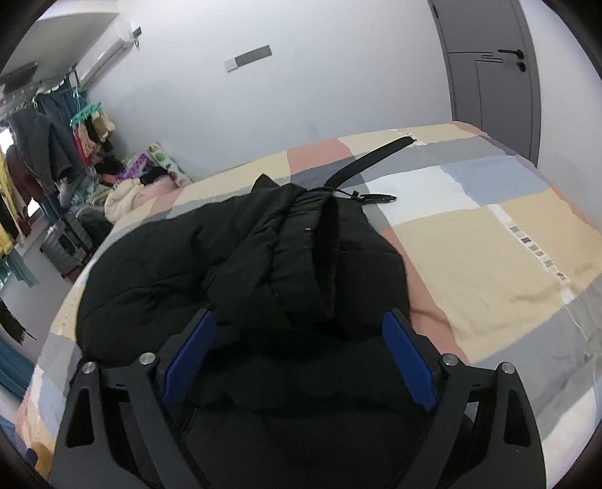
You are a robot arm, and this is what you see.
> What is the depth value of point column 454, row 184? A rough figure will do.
38 cm
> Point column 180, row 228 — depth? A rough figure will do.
20 cm
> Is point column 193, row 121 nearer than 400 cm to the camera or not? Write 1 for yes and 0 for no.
1
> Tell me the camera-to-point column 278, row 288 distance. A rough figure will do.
13 cm
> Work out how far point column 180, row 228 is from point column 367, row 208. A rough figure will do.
32 cm
